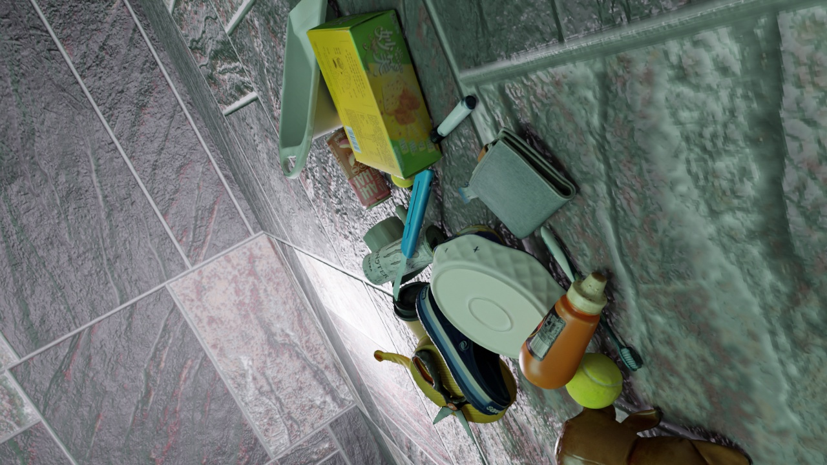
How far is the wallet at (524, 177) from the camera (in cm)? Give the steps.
Edges: (483, 149), (556, 211)
Real size across the view ≈ 10.6 cm
Size in the image = √((556 − 483)² + (211 − 149)²) = 96 px
Focal length ≈ 590 px
Depth = focal length × real size ÷ size in the image = 590 × 10.6 ÷ 96 = 65.1 cm
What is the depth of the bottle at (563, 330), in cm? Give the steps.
Edges: (606, 278), (527, 379)
Real size across the view ≈ 14.2 cm
Size in the image = √((606 − 527)² + (379 − 278)²) = 128 px
Depth = focal length × real size ÷ size in the image = 590 × 14.2 ÷ 128 = 65.5 cm
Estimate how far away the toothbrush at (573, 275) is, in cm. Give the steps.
Edges: (540, 228), (638, 369)
Real size across the view ≈ 19.3 cm
Size in the image = √((638 − 540)² + (369 − 228)²) = 172 px
Depth = focal length × real size ÷ size in the image = 590 × 19.3 ÷ 172 = 66.2 cm
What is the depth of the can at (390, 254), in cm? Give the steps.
Edges: (366, 277), (446, 236)
Real size across the view ≈ 14.7 cm
Size in the image = √((446 − 366)² + (277 − 236)²) = 90 px
Depth = focal length × real size ÷ size in the image = 590 × 14.7 ÷ 90 = 96.4 cm
